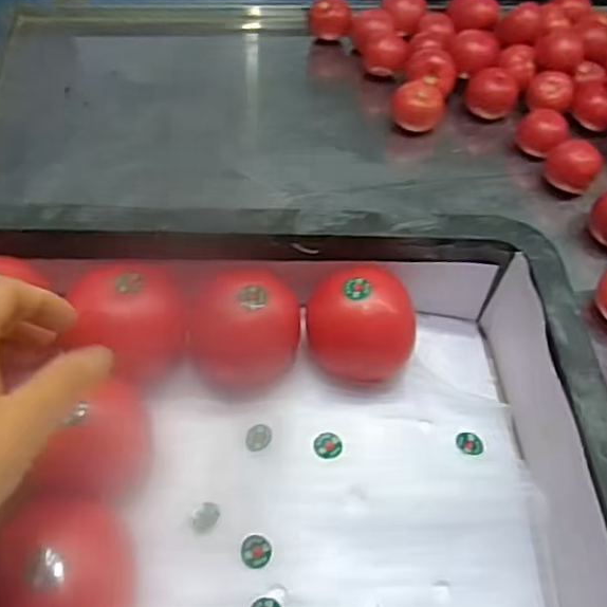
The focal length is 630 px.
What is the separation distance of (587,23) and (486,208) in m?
0.373

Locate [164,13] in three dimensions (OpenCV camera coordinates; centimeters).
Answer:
(-22.9, -47.8, 103.2)

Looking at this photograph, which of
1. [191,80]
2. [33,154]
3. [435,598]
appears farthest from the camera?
[191,80]

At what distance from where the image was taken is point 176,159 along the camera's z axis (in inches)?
31.29

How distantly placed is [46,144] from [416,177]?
466mm

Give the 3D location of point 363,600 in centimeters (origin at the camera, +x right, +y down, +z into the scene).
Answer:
(3.2, 15.8, 34.4)

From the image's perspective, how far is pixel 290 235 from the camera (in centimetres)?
39.1

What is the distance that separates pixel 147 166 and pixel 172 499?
52.8cm

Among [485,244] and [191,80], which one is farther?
[191,80]

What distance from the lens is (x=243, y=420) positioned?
0.386 m

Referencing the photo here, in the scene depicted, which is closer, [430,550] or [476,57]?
[430,550]

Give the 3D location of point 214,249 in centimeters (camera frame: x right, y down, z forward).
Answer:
(-5.4, -3.3, 38.5)

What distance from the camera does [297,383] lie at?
1.264ft

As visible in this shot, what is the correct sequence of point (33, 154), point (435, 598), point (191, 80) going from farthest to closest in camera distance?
point (191, 80), point (33, 154), point (435, 598)

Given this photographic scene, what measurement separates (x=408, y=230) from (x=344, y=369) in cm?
9.7

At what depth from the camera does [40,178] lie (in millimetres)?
766

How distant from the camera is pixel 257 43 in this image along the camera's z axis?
98.5 centimetres

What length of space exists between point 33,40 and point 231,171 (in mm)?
391

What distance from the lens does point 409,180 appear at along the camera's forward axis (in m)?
0.770

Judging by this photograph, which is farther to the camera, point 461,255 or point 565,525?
point 461,255

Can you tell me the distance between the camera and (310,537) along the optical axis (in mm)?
360

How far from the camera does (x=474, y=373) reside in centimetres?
42.6

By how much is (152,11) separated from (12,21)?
217 millimetres
